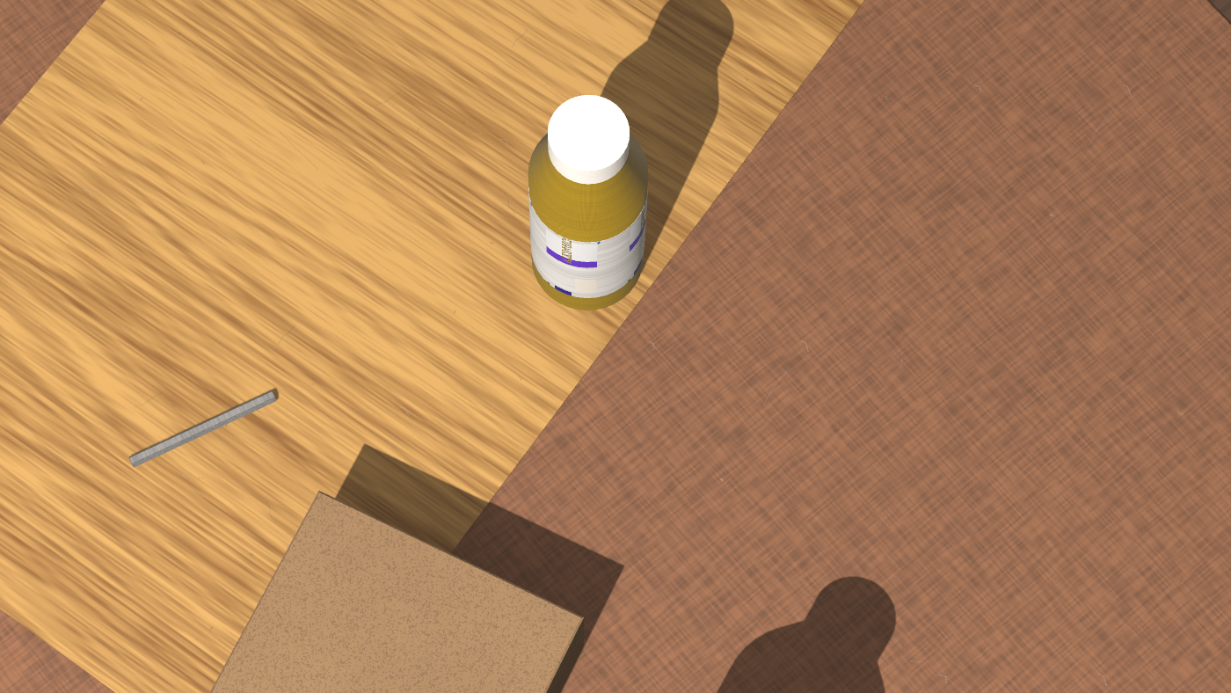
the bottle at (587, 205) range from camera (cm): 110.4
the spot at (584, 614) depth (from camera) (cm): 116.1
the spot at (567, 237) camera depth (cm): 112.5
the spot at (378, 532) depth (from camera) (cm): 111.9
dist the spot at (18, 92) to the bottle at (587, 205) (cm): 27.3
the spot at (419, 528) camera depth (cm): 117.0
